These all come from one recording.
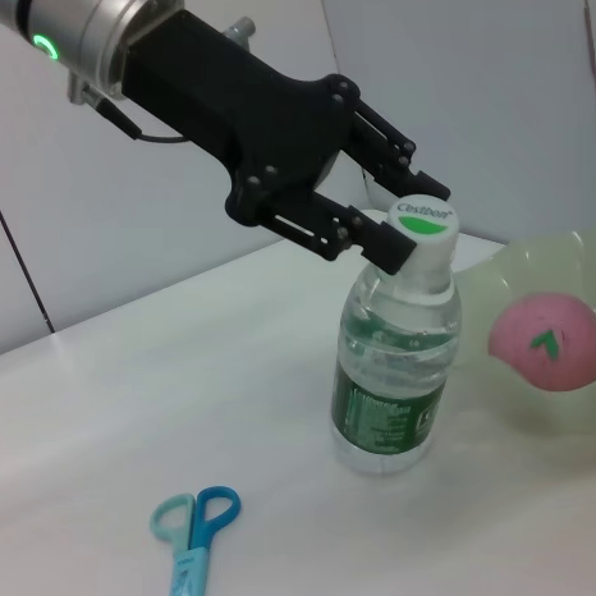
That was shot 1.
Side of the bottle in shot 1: right.
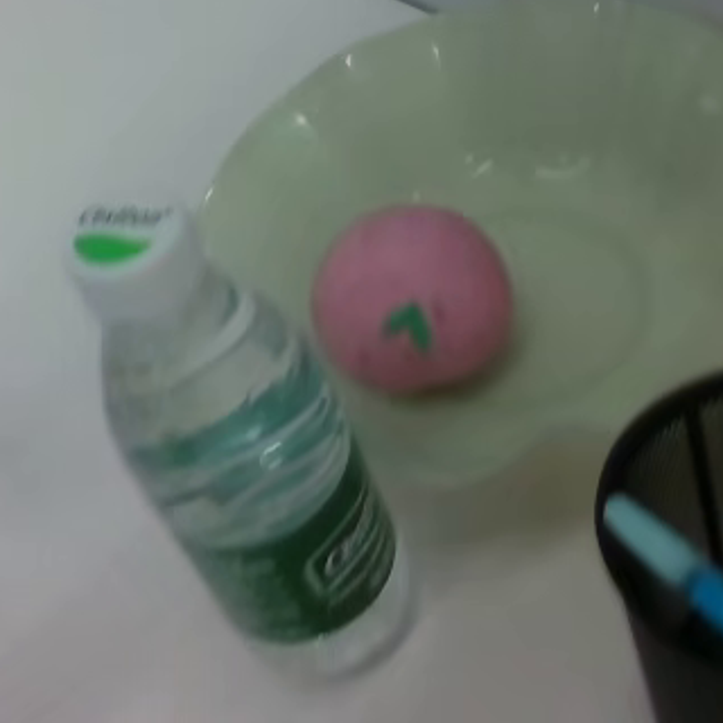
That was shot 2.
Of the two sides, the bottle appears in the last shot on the left.
